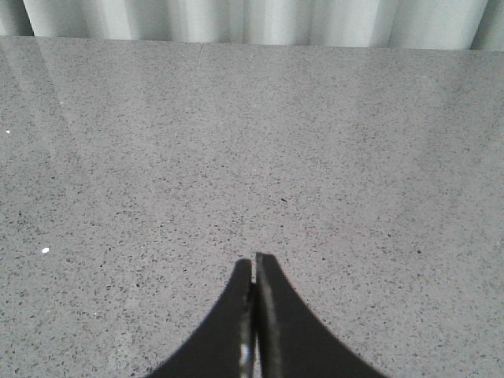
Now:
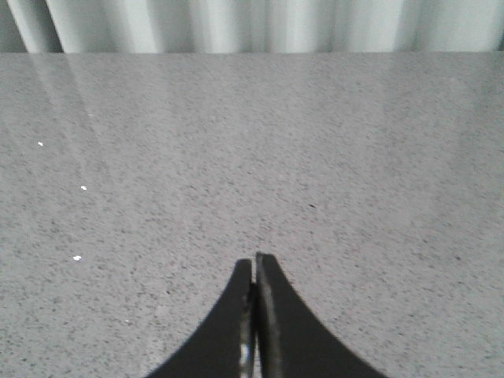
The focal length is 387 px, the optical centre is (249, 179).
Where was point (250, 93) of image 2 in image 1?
[226, 84]
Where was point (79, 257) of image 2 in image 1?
[48, 249]
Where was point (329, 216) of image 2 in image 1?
[299, 210]
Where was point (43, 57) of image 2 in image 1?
[13, 41]
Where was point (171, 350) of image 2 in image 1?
[140, 343]
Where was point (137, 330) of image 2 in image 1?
[106, 323]
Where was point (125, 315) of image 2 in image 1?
[94, 308]
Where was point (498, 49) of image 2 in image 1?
[470, 48]
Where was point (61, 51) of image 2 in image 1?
[31, 35]
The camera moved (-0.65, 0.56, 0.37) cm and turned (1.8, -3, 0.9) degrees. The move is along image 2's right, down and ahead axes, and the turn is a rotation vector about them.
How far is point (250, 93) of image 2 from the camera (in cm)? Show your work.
Same point in image 1: (226, 84)
Lens distortion: small
With the camera's turn undone = (226, 84) rotated by (-1.8, 3, -0.9) degrees = (245, 97)
Parallax in x = 245 - 250 = -5 px, too small to triangulate
Estimated depth ≈ 54.2 cm
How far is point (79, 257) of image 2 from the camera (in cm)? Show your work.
Same point in image 1: (48, 249)
Lens distortion: small
With the camera's turn undone = (48, 249) rotated by (-1.8, 3, -0.9) degrees = (73, 263)
Parallax in x = 73 - 79 = -6 px, too small to triangulate
Estimated depth ≈ 32.9 cm
